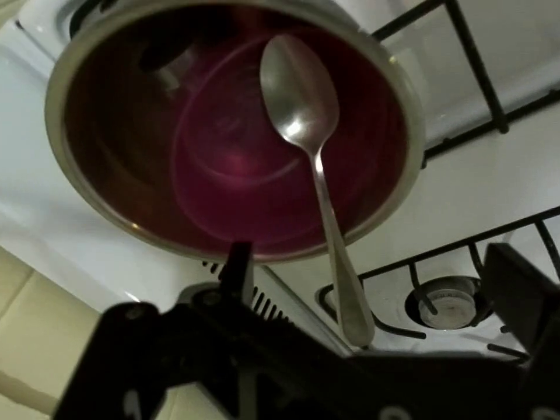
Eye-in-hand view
- Looking at this photo, what's the depth of the metal spoon at pixel (326, 198)?
- 25.0 cm
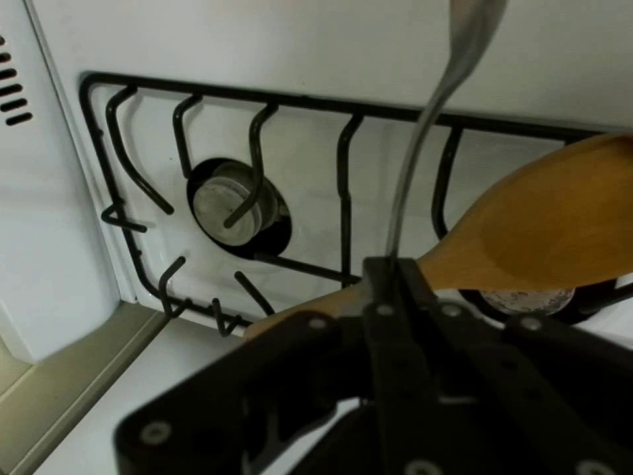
- Looking at this photo, what's the depth of the back panel at pixel (26, 210)?
- 38.6 cm
